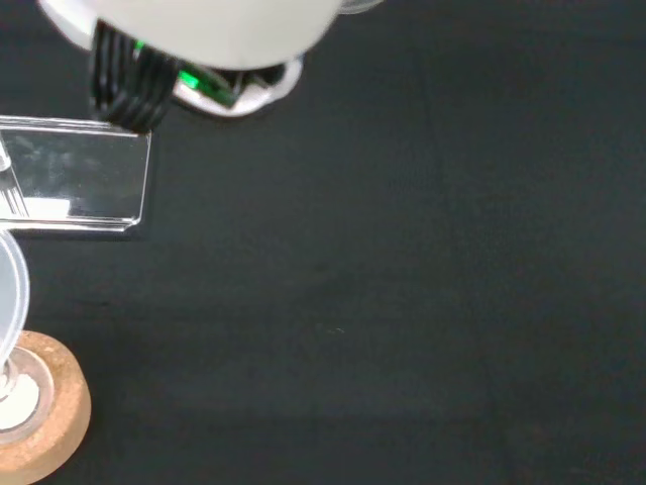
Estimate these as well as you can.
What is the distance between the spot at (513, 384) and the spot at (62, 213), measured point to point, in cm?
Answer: 32.9
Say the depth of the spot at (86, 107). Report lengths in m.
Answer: 0.498
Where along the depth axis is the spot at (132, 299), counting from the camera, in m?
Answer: 0.406
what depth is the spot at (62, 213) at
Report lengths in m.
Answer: 0.437
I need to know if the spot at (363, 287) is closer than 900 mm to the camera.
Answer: yes
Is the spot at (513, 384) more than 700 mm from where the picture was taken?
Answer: no
